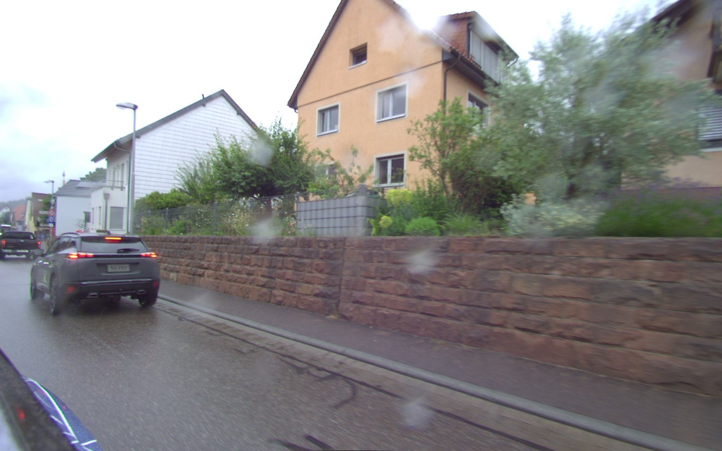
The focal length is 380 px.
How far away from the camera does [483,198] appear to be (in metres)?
9.25

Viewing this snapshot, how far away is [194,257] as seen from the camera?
1099 cm

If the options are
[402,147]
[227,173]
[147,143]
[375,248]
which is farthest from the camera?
[147,143]

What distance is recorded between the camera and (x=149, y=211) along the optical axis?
18.4 metres

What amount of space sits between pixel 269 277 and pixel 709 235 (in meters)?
7.15

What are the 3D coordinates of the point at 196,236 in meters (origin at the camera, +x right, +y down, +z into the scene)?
(-5.33, 0.39, 12.55)

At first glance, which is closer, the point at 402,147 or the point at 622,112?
the point at 622,112

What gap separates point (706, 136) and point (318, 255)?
6259mm

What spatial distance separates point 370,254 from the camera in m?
6.41

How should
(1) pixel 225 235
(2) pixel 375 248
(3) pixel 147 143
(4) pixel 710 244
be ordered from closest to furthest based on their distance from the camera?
(4) pixel 710 244 < (2) pixel 375 248 < (1) pixel 225 235 < (3) pixel 147 143

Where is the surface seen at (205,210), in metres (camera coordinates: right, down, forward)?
(-5.32, -0.48, 13.26)

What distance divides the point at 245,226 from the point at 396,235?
524 cm

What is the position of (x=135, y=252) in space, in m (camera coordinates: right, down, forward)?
(-4.03, 0.51, 6.89)

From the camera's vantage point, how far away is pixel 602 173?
16.4 feet

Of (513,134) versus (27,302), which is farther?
(27,302)

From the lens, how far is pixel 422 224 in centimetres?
683

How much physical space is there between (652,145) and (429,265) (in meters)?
3.32

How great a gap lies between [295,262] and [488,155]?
15.7 feet

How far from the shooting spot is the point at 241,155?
12472 mm

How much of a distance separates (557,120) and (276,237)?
5770 millimetres

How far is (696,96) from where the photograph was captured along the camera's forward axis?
5.14 meters

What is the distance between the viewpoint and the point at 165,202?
18.7 metres
